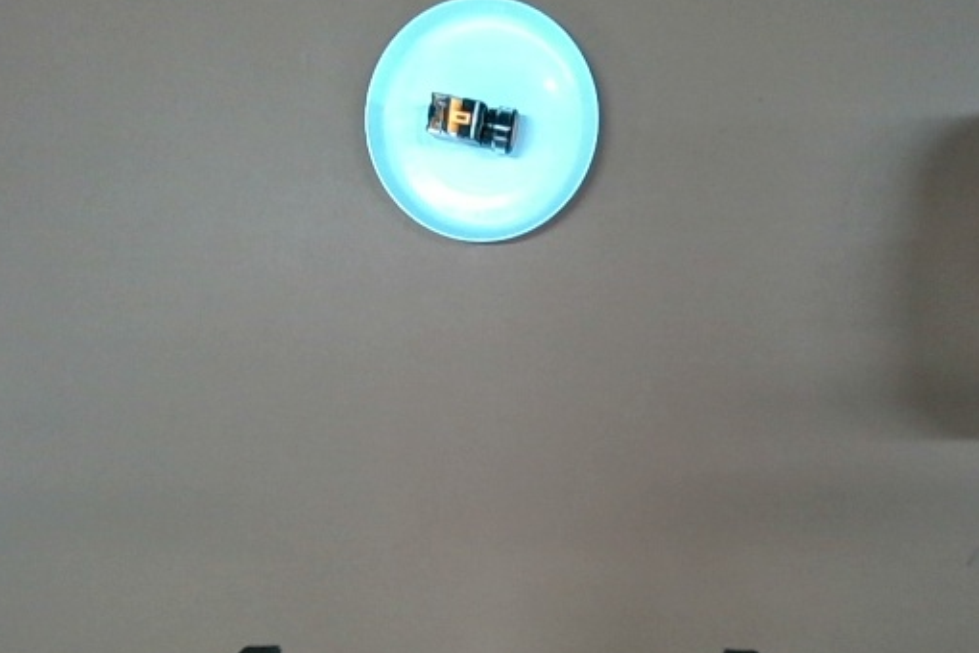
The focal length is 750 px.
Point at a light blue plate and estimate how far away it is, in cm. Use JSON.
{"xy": [494, 50], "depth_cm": 58.4}
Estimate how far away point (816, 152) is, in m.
0.588
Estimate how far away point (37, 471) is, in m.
0.677
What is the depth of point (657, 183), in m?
0.600
